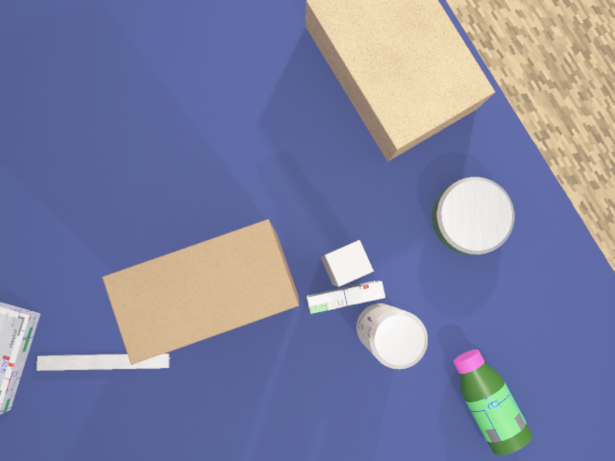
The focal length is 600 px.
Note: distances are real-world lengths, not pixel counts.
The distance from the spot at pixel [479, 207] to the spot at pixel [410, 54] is 18.0 cm.
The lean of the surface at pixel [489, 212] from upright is 90°.
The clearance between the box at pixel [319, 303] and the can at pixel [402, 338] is 0.8 cm.
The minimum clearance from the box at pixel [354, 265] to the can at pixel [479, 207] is 9.3 cm.
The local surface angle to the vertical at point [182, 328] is 90°.
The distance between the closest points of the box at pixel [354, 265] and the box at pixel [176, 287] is 3.8 cm.
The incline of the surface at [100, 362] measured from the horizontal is 0°.
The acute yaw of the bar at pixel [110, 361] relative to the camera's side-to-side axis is 1°.
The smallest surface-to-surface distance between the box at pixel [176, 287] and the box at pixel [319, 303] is 0.9 cm.
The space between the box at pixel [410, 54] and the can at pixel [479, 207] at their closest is 6.0 cm.
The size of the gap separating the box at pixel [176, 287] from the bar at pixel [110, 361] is 2.3 cm.
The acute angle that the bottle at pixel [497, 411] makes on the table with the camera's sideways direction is 62°.
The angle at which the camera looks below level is 86°.
